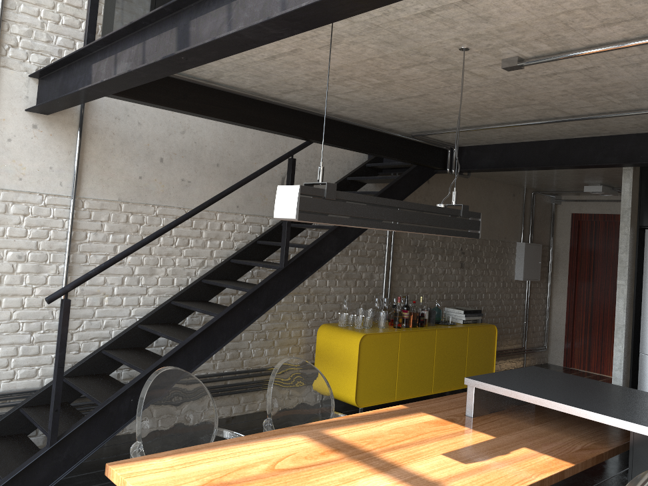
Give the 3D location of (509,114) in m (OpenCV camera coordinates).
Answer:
(1.22, -0.84, 3.83)

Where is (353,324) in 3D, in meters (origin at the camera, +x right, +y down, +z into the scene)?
(0.27, 0.76, 5.59)

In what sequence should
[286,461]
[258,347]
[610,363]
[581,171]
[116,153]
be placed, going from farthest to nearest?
[610,363]
[581,171]
[258,347]
[116,153]
[286,461]

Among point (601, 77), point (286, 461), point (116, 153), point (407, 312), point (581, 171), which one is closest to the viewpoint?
point (286, 461)

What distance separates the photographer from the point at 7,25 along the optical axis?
3.73 m

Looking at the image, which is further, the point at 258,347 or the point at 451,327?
the point at 451,327

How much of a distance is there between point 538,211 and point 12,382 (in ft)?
22.8

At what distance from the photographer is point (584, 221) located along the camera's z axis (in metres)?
8.54

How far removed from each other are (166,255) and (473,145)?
2737 mm

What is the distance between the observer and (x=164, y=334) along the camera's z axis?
395cm

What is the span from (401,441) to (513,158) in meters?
2.97

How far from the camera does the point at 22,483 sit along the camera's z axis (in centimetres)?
314

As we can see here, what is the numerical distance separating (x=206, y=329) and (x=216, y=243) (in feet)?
3.99

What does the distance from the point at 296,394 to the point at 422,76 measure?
1.78m

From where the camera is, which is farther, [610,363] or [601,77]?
[610,363]

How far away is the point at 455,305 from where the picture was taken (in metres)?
7.21

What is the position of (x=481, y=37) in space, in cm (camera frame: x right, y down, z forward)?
(67, -87, 247)

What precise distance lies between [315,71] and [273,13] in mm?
1241

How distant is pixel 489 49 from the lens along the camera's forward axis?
2603mm

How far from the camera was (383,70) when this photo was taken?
3053mm

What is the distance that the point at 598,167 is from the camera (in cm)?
433

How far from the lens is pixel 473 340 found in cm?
634

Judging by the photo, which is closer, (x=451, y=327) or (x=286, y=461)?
(x=286, y=461)
